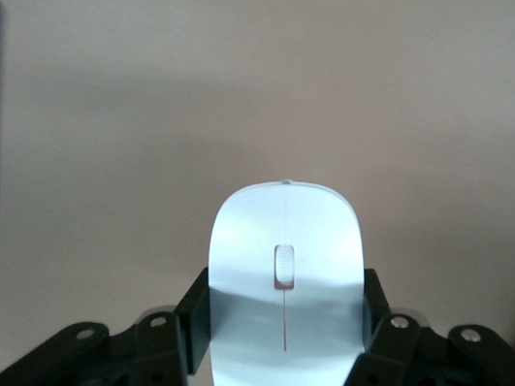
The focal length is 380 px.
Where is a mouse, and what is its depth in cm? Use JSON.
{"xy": [286, 249], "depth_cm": 12.9}
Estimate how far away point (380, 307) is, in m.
0.127
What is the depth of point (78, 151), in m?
0.298
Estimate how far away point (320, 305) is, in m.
0.129
